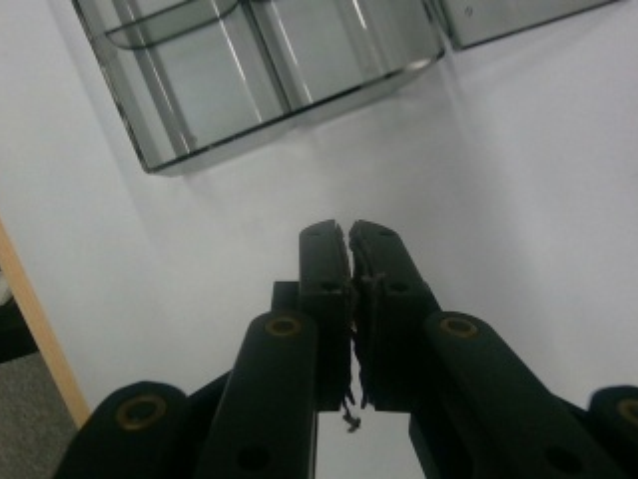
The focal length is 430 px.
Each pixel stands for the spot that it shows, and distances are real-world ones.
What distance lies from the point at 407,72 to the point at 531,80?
8.4 centimetres

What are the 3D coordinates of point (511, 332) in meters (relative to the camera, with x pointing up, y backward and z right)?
(-0.048, -0.228, 0.100)

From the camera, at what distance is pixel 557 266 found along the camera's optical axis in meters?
0.23

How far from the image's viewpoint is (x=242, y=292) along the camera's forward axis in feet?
0.69

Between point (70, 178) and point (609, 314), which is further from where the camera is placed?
point (609, 314)

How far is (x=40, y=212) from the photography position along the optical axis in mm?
198

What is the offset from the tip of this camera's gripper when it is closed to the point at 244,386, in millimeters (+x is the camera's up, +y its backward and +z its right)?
(-14, 53, -15)

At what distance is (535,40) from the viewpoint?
0.710 ft

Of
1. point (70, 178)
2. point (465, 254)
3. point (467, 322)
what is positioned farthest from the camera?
point (465, 254)

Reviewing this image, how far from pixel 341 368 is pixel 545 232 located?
0.18 meters

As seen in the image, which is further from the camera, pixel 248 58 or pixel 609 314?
pixel 609 314

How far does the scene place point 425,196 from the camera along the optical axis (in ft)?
0.71

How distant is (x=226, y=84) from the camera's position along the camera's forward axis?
0.658ft

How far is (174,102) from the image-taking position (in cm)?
19.9

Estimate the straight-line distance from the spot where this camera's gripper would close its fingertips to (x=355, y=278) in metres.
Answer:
0.02

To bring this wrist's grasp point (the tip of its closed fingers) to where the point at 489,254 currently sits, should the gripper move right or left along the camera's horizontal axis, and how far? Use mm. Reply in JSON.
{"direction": "right", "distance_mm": 82}

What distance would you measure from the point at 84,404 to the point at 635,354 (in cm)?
28.7

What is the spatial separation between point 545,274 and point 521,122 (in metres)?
0.08

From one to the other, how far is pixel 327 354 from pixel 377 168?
0.481ft

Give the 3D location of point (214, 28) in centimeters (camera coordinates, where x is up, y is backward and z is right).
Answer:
(9.7, -19.8, -4.9)

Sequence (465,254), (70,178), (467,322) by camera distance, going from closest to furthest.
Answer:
(467,322), (70,178), (465,254)

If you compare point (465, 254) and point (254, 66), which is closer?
point (254, 66)

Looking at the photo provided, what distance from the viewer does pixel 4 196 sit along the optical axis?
0.644 ft

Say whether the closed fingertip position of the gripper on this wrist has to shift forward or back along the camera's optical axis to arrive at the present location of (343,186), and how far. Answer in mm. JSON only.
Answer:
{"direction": "forward", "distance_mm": 99}

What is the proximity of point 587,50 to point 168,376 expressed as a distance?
0.26 m

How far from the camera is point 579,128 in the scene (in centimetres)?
22.3

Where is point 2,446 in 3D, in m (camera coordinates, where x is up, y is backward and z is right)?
(-0.407, -0.824, -0.623)
